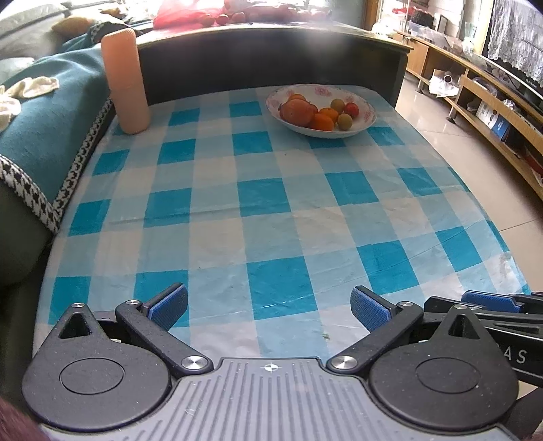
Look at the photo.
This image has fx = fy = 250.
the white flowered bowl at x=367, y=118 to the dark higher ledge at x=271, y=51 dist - 230 millimeters
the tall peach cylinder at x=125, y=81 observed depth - 302 millimeters
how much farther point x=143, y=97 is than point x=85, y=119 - 50 millimeters
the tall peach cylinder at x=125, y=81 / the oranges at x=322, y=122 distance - 319 millimeters
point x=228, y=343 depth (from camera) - 192 millimeters
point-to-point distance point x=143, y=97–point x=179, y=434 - 464 millimeters
